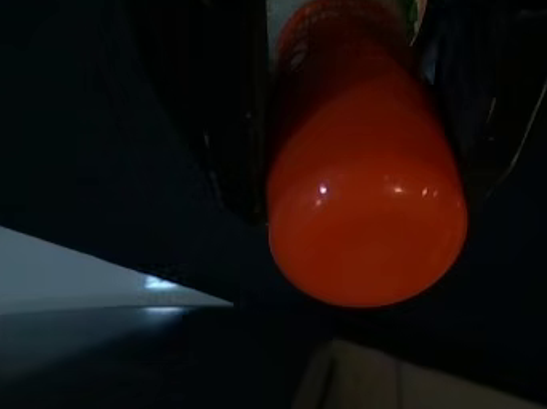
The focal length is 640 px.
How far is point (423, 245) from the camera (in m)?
0.08
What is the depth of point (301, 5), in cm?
10.6
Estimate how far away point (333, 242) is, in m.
0.08
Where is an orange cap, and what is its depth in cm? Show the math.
Position in the image: (363, 186)
Endpoints: (274, 157), (451, 157)
Size in the image = 451 - 274 = 177 px
Actual size: about 2.1 cm
Depth = focal length * actual size / size in the image = 640 * 2.1 / 177 = 7.6 cm
